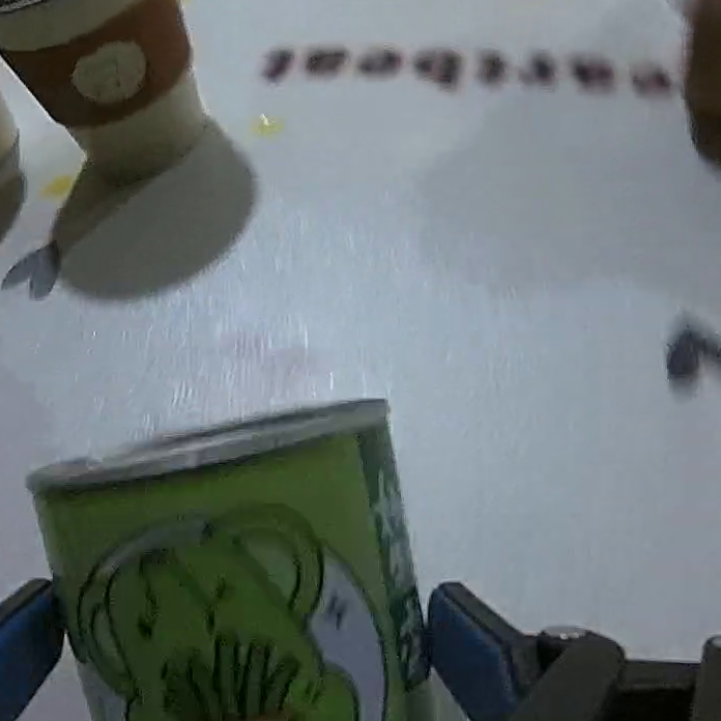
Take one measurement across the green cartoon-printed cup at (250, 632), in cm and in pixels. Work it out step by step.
Real span ≈ 5.5 cm
Opposite edges: (78, 664), (420, 602)
Span in the image = √((420 - 78)² + (664 - 602)²) = 348 px
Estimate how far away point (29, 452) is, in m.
0.26
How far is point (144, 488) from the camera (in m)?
0.11
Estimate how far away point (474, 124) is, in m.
0.28
